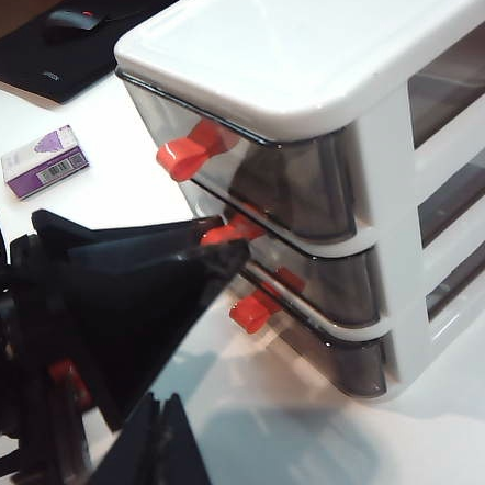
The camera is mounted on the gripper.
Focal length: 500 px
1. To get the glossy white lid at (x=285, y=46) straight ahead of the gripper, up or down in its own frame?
In the tool frame, the vertical direction toward the glossy white lid at (x=285, y=46) is up.
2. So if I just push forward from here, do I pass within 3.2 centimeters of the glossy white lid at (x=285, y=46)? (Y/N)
N
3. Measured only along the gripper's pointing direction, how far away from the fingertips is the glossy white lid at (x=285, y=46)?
The glossy white lid at (x=285, y=46) is 114 millimeters ahead.
